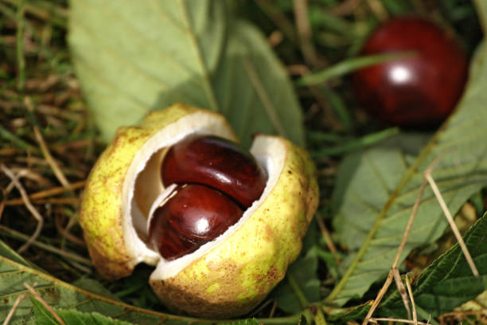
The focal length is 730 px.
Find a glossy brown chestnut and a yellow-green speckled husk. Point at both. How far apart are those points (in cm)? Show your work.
Glossy brown chestnut: at (411, 76), depth ≈ 24.0 cm
Yellow-green speckled husk: at (249, 250), depth ≈ 16.9 cm
Offset in the image plane ≈ 7.3 cm
Depth offset = 24.0 - 16.9 = 7.1 cm
Distance = √(offset in the image plane² + depth offset²) = √(7.3² + 7.1²) = 10.2 cm
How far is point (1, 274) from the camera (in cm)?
17.7
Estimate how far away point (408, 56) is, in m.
0.24
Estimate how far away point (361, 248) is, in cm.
20.0
